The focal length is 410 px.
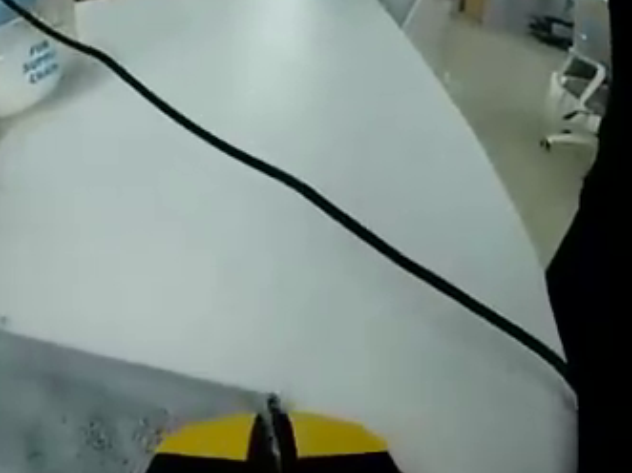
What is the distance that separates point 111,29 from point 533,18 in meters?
5.130

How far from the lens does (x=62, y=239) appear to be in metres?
0.181

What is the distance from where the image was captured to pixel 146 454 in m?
0.108

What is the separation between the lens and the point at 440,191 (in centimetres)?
22.3

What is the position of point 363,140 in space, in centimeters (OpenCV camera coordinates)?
(3.2, -6.4, 26.5)

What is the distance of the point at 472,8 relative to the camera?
413.6 cm

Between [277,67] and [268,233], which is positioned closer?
[268,233]

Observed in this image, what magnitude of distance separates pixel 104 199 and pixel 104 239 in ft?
0.120

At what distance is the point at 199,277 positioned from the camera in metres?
0.168

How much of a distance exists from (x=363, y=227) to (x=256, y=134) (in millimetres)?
115

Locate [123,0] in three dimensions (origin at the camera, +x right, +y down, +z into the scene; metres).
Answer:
(-0.549, -0.688, 0.935)

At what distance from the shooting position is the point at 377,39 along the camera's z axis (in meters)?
0.484

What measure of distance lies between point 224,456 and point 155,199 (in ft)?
0.521

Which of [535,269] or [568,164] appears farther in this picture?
[568,164]

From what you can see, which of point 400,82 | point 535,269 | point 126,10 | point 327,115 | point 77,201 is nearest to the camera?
point 535,269

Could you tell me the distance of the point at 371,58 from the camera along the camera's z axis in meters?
0.414

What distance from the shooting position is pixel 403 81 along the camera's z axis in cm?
36.3

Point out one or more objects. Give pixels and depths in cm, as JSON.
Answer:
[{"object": "white table", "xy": [249, 69], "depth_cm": 37.3}]
